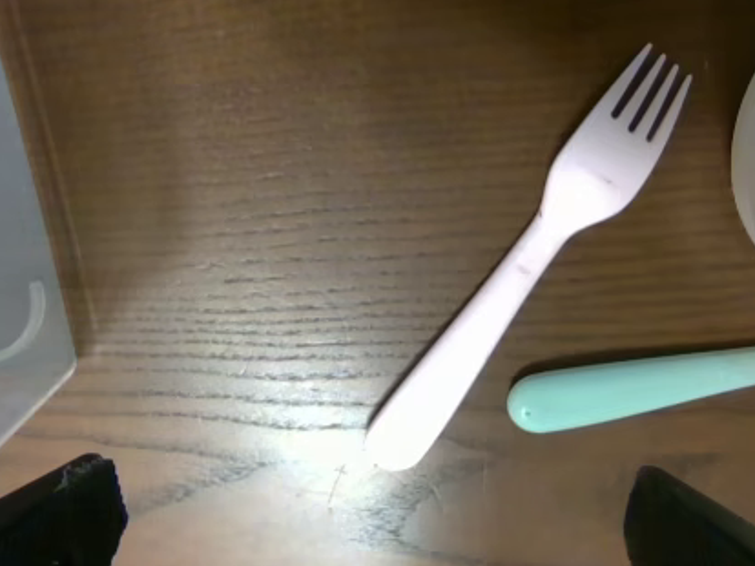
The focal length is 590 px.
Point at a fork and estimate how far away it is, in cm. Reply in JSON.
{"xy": [602, 165], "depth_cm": 17.1}
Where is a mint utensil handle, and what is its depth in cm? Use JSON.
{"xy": [579, 397], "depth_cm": 20.1}
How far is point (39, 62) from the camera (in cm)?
18.5
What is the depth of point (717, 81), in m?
0.17
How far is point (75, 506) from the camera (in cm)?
8.2
